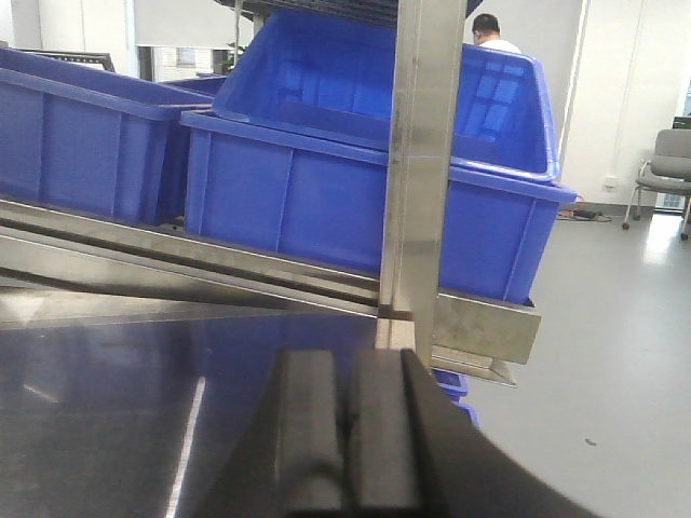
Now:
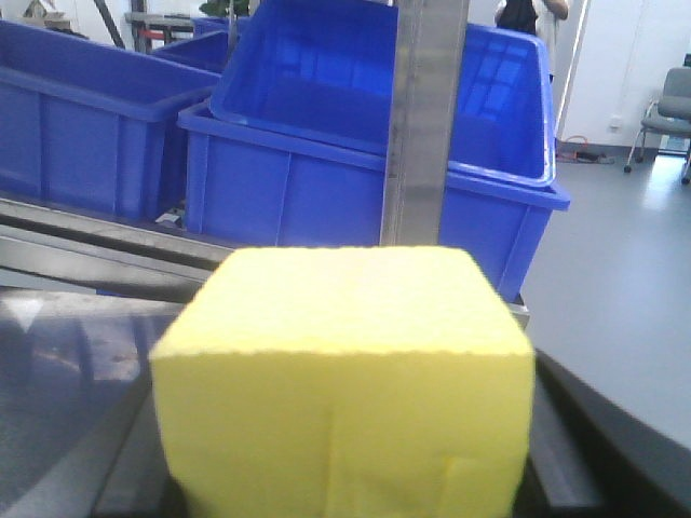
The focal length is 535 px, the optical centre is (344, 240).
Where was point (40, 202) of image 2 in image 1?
[37, 203]
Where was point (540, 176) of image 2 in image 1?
[544, 172]
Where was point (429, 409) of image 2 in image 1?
out of view
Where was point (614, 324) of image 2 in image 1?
[624, 373]
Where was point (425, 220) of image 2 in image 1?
[430, 209]
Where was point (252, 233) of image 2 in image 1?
[252, 236]
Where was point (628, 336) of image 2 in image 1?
[639, 385]
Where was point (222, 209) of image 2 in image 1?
[222, 211]
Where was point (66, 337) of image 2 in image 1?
[54, 327]
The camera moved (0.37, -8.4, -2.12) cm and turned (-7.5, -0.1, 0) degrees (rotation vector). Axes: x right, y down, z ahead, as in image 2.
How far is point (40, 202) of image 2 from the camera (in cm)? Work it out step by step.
In image 1: (37, 203)
Lens distortion: small
Without the rotation = (37, 203) rotated by (7.5, 0.1, 0) degrees = (33, 132)
Disparity in y = 132 − 202 = -70 px
Pixels from centre = 132 − 240 = -108 px
Depth = (focal length × move down − pixels from centre × move ahead) ÷ disparity = (535 × (-8.4) − (-108) × (-2.12)) ÷ (-70) = (-4494 − 228.96) ÷ (-70) = -4722.96 ÷ (-70) = 67.5 cm
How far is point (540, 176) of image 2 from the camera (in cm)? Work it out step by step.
In image 1: (544, 172)
Lens distortion: small
Without the rotation = (544, 172) rotated by (7.5, 0.1, 0) degrees = (550, 99)
Disparity in y = 99 − 176 = -77 px
Pixels from centre = 99 − 240 = -141 px
Depth = (focal length × move down − pixels from centre × move ahead) ÷ disparity = (535 × (-8.4) − (-141) × (-2.12)) ÷ (-77) = (-4494 − 298.92) ÷ (-77) = -4792.92 ÷ (-77) = 62.2 cm
